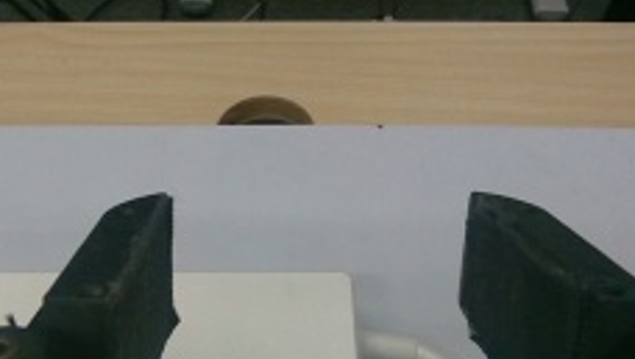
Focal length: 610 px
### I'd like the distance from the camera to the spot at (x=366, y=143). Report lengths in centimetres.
27.3 cm.

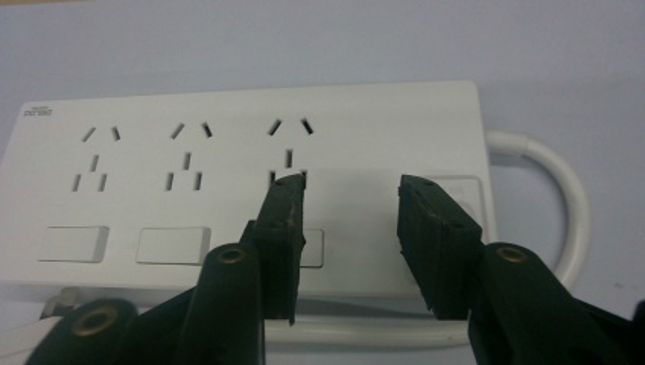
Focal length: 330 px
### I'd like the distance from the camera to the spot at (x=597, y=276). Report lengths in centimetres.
12.9 cm.

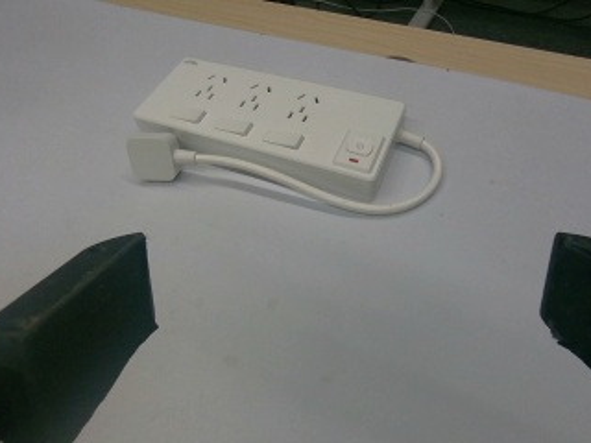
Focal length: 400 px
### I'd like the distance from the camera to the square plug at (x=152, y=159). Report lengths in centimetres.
31.4 cm.

